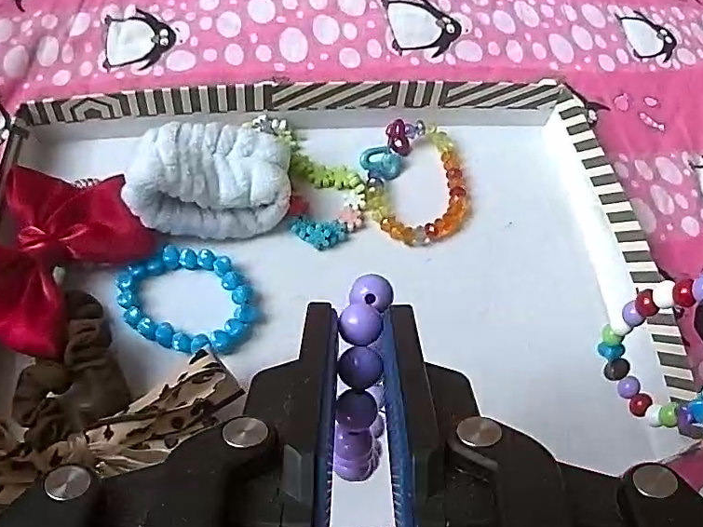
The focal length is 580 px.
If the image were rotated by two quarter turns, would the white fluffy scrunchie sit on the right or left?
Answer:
right
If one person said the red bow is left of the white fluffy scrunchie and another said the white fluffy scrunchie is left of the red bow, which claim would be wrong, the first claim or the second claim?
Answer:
the second claim
